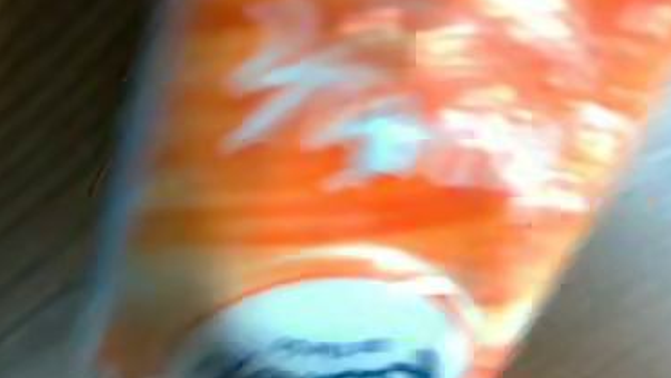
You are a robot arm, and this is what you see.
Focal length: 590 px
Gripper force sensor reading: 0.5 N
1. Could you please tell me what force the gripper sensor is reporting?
The gripper force sensor is reporting 0.5 N.
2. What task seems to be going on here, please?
The camera seems to be close to a packaged item, perhaps to pick it up or move it, though the photo alone doesn't make this certain.
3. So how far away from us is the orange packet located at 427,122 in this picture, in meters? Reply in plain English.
Judging by eye, the orange packet located at 427,122 is 0.078 meters from the camera.
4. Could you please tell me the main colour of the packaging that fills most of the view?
Mostly orange
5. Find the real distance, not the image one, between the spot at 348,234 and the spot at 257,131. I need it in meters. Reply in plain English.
The 3D distance between the spot at 348,234 and the spot at 257,131 comes to 0.019 meters.
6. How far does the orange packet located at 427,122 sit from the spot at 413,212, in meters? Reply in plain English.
Between the spot at 413,212 and the orange packet located at 427,122, the distance is 0.013 meters.
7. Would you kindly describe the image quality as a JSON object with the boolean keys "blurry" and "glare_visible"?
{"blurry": true, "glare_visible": true}
